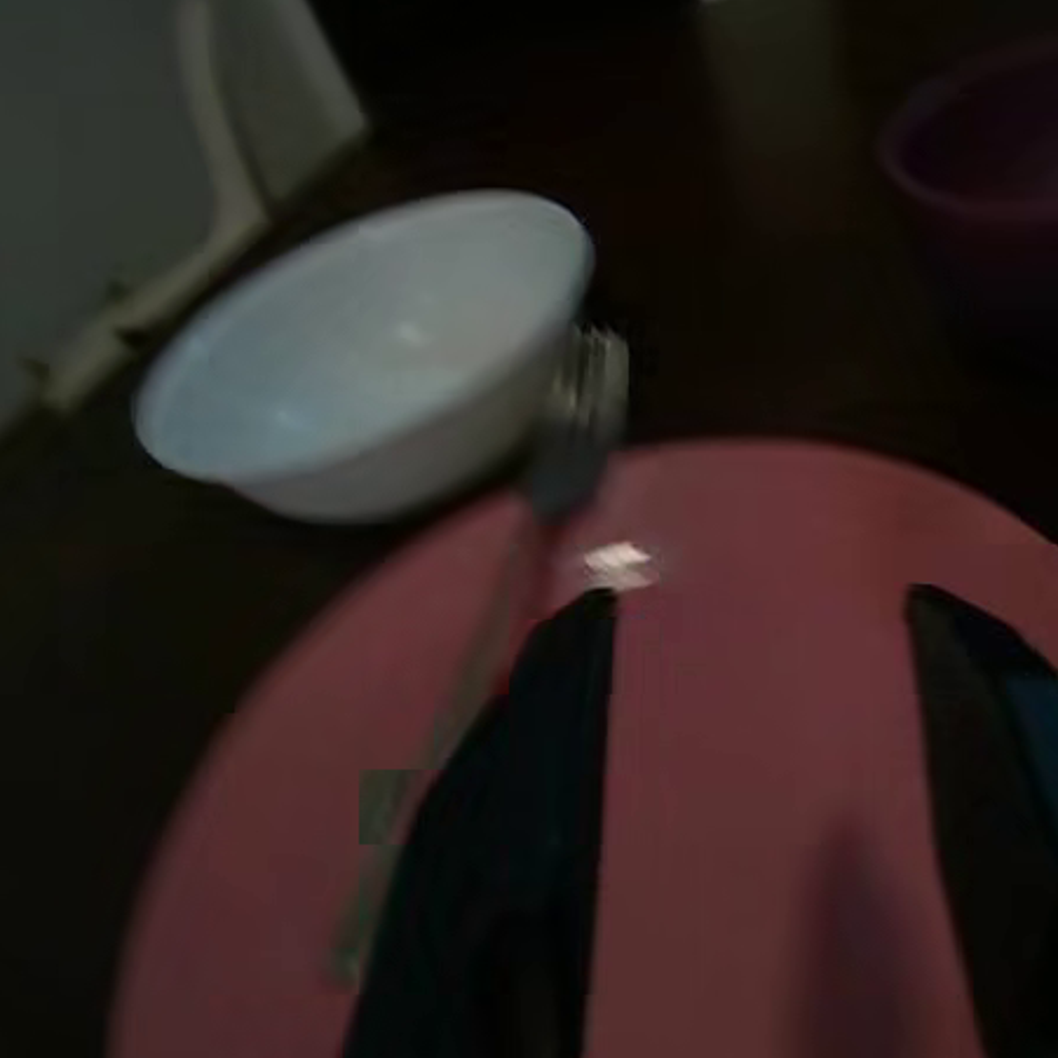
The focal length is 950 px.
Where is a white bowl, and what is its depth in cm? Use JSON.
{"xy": [381, 364], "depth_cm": 35.8}
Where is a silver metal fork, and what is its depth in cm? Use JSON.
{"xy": [582, 414], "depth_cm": 28.2}
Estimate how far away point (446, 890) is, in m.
0.066
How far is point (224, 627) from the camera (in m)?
0.291
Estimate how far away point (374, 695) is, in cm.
22.6
